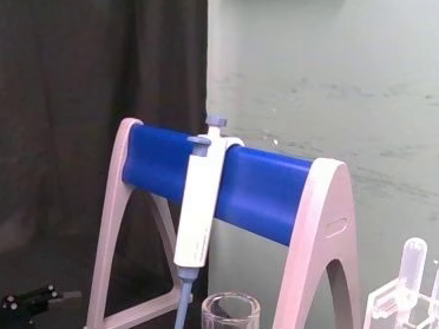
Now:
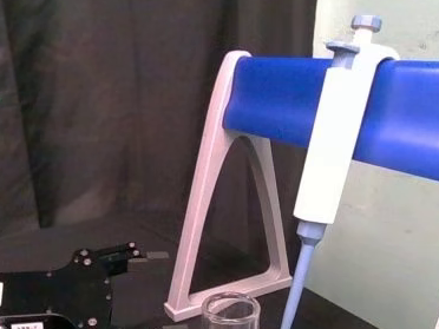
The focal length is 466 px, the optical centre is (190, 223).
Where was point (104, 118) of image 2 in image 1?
[20, 157]
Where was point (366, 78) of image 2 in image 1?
[218, 162]
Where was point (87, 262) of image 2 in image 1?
[14, 306]
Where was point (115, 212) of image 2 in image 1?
[36, 240]
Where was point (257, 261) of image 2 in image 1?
[165, 280]
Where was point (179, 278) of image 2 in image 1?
[95, 305]
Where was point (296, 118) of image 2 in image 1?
[176, 182]
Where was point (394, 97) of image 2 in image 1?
[238, 175]
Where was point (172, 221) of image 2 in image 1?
[90, 246]
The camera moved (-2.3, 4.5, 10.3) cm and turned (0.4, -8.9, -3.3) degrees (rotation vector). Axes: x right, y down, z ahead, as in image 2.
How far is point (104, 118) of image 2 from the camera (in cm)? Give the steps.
In image 1: (20, 157)
Lens distortion: small
With the camera's turn undone = (20, 157) rotated by (-0.4, 8.9, 3.3) degrees = (102, 156)
Disparity in y = 156 − 118 = 38 px
Pixels from centre = 156 − 223 = -67 px
Depth = (focal length × move down − pixels from centre × move ahead) ÷ disparity = (466 × 4.5 − (-67) × 10.3) ÷ 38 = (2097 − (-690.1)) ÷ 38 = 2787.1 ÷ 38 = 73.3 cm
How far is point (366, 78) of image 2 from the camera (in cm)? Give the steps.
In image 1: (218, 162)
Lens distortion: small
With the camera's turn undone = (218, 162) rotated by (-0.4, 8.9, 3.3) degrees = (295, 168)
Disparity in y = 168 − 78 = 90 px
Pixels from centre = 168 − 223 = -55 px
Depth = (focal length × move down − pixels from centre × move ahead) ÷ disparity = (466 × 4.5 − (-55) × 10.3) ÷ 90 = (2097 − (-566.5)) ÷ 90 = 2663.5 ÷ 90 = 29.6 cm
